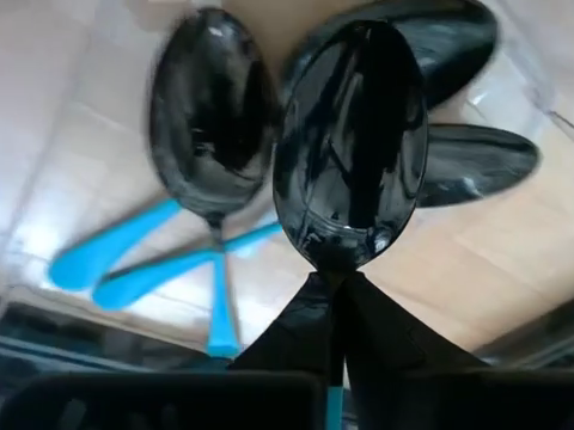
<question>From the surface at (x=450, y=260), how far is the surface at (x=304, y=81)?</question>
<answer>13.7 cm</answer>
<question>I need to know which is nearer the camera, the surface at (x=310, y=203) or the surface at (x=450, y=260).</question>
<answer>the surface at (x=310, y=203)</answer>
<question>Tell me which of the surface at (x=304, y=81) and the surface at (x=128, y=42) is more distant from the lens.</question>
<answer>the surface at (x=128, y=42)</answer>
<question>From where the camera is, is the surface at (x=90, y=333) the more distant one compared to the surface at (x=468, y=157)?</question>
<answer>yes</answer>
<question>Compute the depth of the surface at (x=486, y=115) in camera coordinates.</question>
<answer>13.2 cm</answer>
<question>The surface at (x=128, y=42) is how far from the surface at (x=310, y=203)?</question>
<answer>7.3 cm</answer>
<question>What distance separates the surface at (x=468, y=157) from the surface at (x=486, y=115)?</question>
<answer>2.5 cm</answer>
